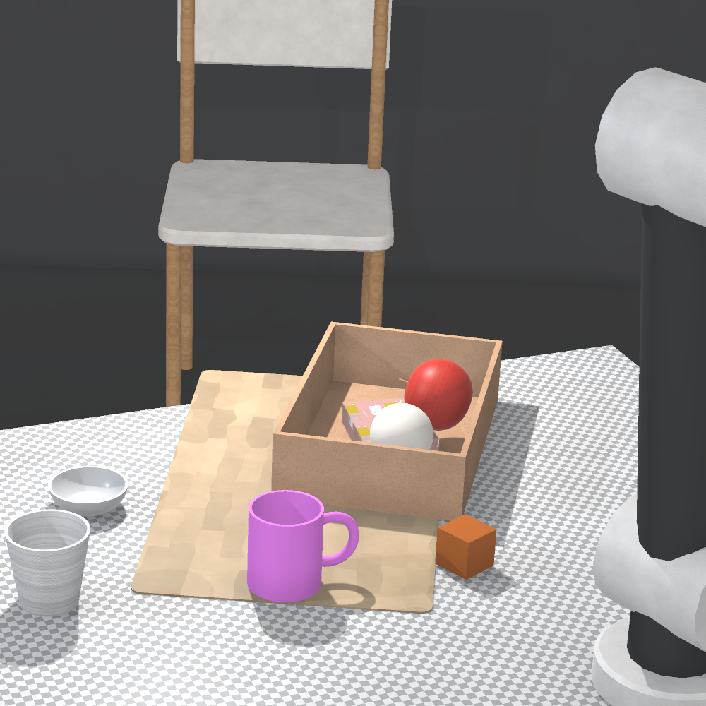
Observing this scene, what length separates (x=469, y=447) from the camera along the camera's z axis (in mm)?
2084

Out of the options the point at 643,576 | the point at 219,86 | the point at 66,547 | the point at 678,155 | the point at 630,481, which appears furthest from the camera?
the point at 219,86

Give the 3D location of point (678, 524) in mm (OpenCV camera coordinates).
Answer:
(273, 144, 1707)

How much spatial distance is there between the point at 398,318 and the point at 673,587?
288.8 cm

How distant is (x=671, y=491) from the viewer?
169.3cm

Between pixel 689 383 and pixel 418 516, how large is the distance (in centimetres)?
51.5

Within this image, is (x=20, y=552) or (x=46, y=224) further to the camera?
(x=46, y=224)

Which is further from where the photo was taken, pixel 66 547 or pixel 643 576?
pixel 66 547

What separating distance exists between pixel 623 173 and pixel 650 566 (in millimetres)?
361

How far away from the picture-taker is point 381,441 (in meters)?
2.112

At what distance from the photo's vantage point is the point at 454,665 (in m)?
1.842

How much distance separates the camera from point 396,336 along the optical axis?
7.668 feet

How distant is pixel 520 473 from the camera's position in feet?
7.188

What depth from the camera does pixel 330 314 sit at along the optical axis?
459.2 centimetres

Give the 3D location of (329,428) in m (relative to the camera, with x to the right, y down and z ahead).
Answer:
(-0.026, 0.084, 2.260)

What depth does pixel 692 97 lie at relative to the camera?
1.549 meters

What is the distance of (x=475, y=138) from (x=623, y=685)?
9.875ft
